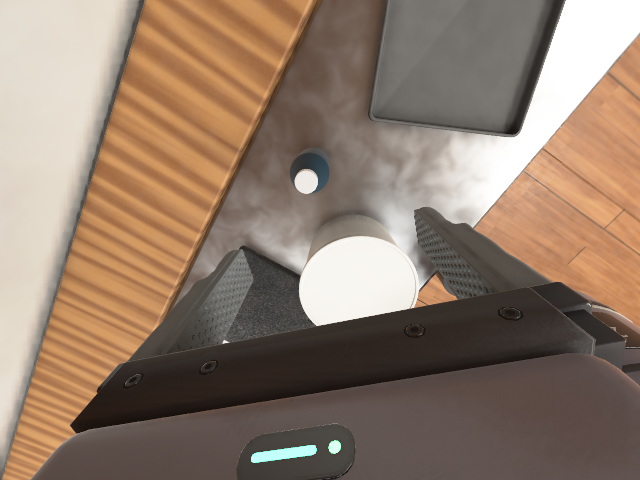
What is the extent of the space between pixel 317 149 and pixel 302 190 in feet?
0.602

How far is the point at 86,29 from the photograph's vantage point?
464mm

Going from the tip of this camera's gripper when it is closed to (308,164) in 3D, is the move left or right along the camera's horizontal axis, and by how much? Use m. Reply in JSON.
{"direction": "left", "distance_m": 0.024}

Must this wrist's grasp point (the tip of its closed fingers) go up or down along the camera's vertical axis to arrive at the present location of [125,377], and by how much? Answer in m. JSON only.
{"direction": "down", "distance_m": 0.032}

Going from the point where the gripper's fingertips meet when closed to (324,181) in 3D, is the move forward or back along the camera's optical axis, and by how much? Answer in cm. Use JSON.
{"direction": "forward", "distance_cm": 29.7}

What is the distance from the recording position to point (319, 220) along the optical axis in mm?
669

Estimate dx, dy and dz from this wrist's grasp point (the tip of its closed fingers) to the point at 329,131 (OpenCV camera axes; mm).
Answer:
(14, -230, 412)

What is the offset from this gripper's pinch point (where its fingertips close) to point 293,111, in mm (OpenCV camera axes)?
(-60, -266, 401)

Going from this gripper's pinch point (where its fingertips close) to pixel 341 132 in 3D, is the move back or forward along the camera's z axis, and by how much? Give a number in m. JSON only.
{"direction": "forward", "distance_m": 0.413}

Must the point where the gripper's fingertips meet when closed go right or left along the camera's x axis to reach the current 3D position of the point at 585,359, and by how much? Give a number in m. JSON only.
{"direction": "right", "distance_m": 0.039}

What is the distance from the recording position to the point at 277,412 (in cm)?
5.4

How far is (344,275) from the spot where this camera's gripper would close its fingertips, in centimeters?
35.2

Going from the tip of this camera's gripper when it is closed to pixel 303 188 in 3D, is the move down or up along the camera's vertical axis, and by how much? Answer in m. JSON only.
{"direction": "up", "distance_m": 0.080}

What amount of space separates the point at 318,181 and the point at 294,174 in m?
0.042

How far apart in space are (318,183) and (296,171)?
0.131 feet

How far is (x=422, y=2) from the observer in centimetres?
51.0

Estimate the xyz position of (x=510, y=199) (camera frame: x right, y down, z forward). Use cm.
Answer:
(103.1, -21.9, 155.9)

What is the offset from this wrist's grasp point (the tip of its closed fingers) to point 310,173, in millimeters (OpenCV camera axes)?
(-20, -100, 228)

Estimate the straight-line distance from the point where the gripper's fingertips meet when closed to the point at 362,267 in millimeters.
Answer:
348

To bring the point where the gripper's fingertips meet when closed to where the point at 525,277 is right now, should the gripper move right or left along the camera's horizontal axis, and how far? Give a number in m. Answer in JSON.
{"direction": "right", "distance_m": 0.058}
